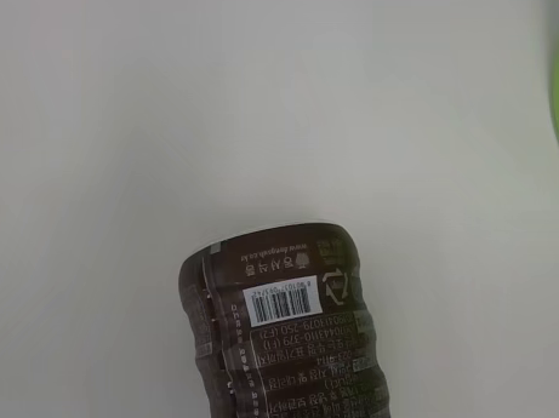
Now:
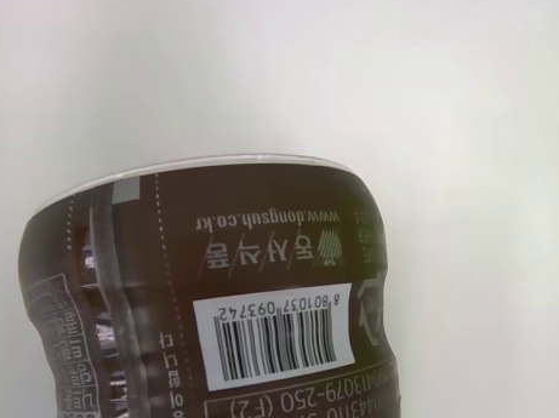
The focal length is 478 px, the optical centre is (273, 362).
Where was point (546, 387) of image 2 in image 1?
[532, 308]
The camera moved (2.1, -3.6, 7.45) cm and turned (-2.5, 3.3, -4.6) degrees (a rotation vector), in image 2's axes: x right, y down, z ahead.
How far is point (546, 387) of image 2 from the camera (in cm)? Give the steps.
In image 1: (532, 308)
Lens distortion: small
Corrected for the turn = (532, 308) rotated by (2.5, -3.3, 4.6) degrees = (503, 308)
Shift in y = 308 - 387 = -79 px
Pixels from centre = 308 - 362 = -54 px
Depth = (focal length * move down - pixels from centre * move ahead) / shift = (478 * (-3.6) - (-54) * 7.45) / (-79) = (-1720.8 - (-402.3)) / (-79) = -1318.5 / (-79) = 16.7 cm
